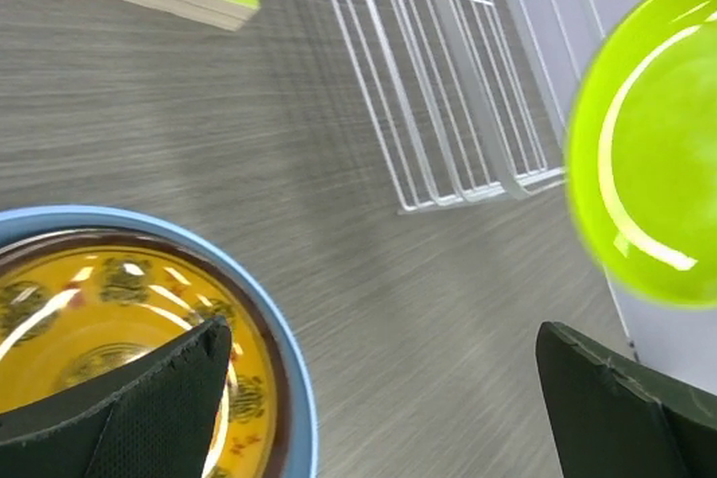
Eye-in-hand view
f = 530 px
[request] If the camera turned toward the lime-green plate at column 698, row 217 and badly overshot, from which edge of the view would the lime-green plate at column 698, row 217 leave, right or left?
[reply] left
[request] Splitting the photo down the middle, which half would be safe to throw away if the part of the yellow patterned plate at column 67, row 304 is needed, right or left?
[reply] right
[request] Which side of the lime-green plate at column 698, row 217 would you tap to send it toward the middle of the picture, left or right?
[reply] right
